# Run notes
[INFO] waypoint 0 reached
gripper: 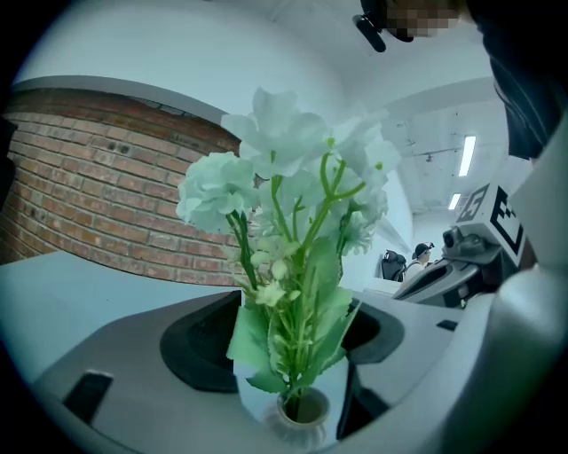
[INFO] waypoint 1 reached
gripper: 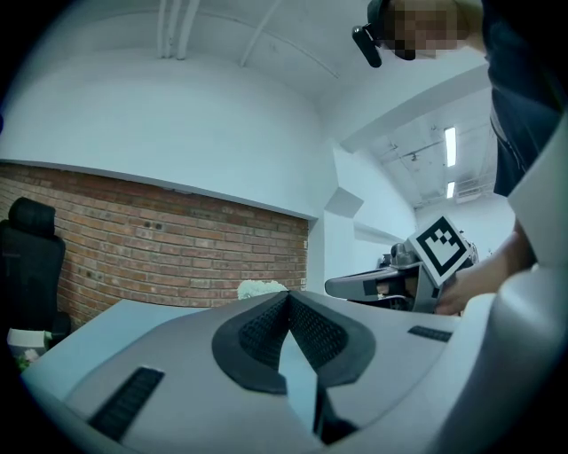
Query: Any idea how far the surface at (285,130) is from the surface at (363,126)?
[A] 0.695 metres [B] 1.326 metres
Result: A
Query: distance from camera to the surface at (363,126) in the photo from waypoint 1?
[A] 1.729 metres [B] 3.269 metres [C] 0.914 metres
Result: C
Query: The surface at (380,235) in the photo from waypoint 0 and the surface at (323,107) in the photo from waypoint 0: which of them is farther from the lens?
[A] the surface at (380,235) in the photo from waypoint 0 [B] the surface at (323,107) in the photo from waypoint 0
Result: A
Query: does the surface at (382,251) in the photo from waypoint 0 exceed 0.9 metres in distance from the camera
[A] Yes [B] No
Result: A
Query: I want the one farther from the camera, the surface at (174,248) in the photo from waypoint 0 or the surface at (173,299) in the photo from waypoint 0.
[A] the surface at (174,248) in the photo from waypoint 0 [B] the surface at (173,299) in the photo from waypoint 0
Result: A
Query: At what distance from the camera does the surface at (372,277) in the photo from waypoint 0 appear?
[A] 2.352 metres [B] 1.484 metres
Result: B
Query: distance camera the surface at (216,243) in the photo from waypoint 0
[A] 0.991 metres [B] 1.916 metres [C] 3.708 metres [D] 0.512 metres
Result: D
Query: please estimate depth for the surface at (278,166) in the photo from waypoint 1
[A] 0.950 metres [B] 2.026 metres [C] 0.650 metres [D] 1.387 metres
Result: A
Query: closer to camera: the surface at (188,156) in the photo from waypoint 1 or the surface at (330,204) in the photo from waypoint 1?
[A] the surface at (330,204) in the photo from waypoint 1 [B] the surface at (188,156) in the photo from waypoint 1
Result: B
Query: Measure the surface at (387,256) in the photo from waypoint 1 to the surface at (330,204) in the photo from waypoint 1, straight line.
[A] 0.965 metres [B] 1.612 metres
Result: B
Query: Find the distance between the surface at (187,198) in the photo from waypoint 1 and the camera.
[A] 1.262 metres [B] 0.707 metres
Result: B
